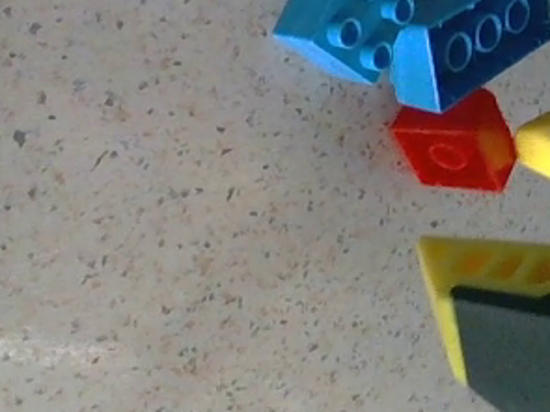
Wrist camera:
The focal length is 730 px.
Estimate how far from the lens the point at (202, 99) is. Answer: 21.5 centimetres.
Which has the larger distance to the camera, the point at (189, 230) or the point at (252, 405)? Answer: The point at (252, 405).
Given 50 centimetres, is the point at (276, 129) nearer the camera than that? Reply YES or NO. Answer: YES.
